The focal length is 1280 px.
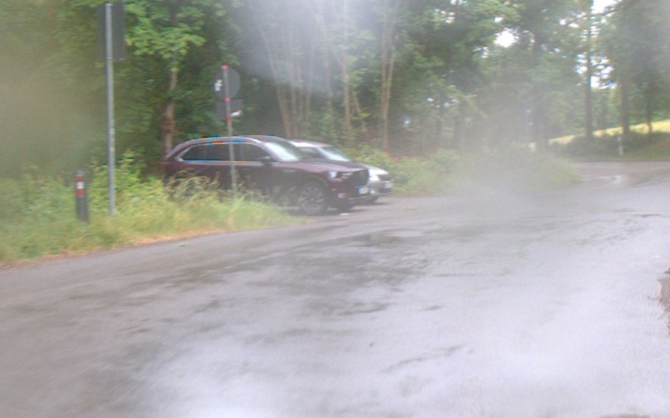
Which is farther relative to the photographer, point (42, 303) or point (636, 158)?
point (636, 158)

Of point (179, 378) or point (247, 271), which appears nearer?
point (179, 378)

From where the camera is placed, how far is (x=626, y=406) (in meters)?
7.78

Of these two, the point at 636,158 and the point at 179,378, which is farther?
the point at 636,158

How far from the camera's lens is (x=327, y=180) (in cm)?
2841

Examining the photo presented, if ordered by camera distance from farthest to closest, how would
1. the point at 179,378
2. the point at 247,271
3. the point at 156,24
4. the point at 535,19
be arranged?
the point at 535,19, the point at 156,24, the point at 247,271, the point at 179,378

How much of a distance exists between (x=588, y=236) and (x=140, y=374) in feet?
37.1

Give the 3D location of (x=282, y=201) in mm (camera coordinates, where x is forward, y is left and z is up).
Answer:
(24039, 989, 138)

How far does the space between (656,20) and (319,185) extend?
128 ft

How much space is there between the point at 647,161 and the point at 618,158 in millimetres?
6229

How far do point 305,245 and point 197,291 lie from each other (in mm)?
4914

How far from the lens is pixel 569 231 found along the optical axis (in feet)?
61.9

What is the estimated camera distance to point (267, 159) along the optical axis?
28.8 metres

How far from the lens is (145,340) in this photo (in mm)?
9379

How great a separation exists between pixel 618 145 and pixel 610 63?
6438mm

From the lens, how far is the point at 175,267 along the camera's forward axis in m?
14.3

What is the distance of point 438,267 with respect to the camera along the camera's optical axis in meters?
14.3

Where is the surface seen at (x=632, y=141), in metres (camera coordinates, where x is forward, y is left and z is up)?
(73.93, -16.75, 3.73)

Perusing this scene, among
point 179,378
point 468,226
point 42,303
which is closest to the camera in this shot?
point 179,378

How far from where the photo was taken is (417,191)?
121ft

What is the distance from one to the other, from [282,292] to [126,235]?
6.61 metres

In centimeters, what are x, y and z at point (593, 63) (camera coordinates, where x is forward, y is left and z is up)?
(7243, -1435, 779)

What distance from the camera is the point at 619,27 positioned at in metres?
65.0
